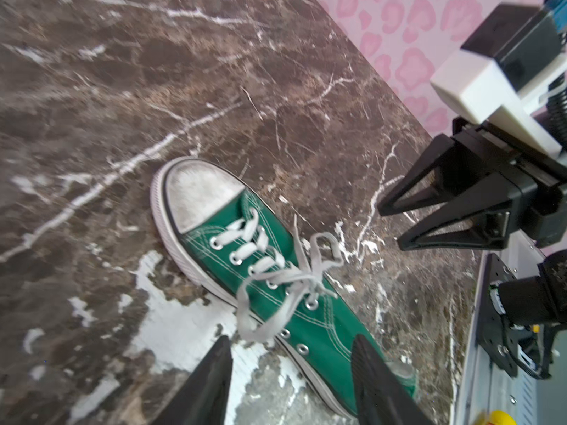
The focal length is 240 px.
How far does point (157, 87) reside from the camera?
26.5 cm

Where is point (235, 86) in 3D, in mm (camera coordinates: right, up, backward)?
(-64, 159, -322)

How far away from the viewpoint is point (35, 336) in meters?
0.148

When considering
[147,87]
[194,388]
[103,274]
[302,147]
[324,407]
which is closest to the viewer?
[194,388]

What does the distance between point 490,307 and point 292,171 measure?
0.367m

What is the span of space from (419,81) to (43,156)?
0.707m

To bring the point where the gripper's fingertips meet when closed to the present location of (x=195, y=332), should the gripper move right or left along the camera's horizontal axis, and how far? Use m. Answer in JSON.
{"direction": "left", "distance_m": 0.069}

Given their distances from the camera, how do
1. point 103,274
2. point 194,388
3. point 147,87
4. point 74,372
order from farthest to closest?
point 147,87 → point 103,274 → point 74,372 → point 194,388

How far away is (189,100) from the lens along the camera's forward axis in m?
0.277

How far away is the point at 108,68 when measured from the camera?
248mm

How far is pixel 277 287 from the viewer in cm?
19.0

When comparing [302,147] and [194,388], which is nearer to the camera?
[194,388]

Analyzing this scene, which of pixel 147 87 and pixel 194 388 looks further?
pixel 147 87

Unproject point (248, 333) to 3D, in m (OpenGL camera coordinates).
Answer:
(-0.023, -0.077, -0.163)

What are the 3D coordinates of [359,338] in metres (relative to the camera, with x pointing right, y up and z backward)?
(0.028, -0.044, -0.088)

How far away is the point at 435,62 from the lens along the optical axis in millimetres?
548

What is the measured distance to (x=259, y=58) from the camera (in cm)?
37.4

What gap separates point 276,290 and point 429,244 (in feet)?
0.431

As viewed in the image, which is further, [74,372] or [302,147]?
[302,147]

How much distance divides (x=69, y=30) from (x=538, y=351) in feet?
2.445

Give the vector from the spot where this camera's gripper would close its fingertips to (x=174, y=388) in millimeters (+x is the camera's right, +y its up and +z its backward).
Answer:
(-76, -63, -72)

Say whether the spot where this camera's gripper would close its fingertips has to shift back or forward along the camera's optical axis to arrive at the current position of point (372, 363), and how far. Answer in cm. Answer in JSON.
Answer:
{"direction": "back", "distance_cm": 1.9}

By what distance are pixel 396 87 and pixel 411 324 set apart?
22.29 inches

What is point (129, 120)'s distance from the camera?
9.24 inches

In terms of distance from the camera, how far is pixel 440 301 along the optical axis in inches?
12.97

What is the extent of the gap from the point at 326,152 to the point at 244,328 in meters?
0.261

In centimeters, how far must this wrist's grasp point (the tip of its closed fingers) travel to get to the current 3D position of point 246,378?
12.1
